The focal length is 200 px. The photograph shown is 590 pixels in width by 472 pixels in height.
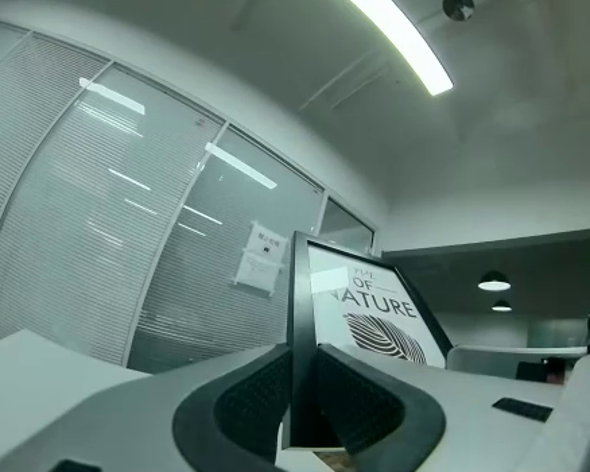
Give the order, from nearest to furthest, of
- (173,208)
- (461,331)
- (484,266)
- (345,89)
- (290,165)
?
(173,208) → (290,165) → (345,89) → (484,266) → (461,331)

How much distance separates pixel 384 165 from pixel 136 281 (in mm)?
3301

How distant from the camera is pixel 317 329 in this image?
0.122 meters

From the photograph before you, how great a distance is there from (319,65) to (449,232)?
2430 millimetres

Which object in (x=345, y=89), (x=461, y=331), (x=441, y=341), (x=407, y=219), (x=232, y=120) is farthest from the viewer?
(x=461, y=331)

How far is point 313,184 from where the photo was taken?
2058 millimetres

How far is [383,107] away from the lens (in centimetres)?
231.8

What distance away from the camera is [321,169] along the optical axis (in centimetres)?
215.3

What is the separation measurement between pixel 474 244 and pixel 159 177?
2919 mm

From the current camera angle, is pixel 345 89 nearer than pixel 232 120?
No

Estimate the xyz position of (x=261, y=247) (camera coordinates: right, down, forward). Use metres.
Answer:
(-0.268, 0.092, 1.640)

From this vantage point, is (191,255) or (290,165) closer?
(191,255)

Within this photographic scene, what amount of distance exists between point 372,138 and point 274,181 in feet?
6.330

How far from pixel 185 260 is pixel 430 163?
3.181 meters

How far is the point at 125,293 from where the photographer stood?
1049 mm

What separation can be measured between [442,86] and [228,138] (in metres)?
1.756

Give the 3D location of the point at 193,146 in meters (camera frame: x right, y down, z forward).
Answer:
(-0.778, -0.692, 1.420)

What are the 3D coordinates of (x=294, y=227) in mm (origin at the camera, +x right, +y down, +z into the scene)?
(-6, -81, 1857)

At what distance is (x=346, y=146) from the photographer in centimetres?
244.8

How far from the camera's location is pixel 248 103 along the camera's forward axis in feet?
5.679

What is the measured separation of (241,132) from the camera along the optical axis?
5.410ft

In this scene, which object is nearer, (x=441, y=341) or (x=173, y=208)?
(x=441, y=341)

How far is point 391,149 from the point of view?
112.70 inches
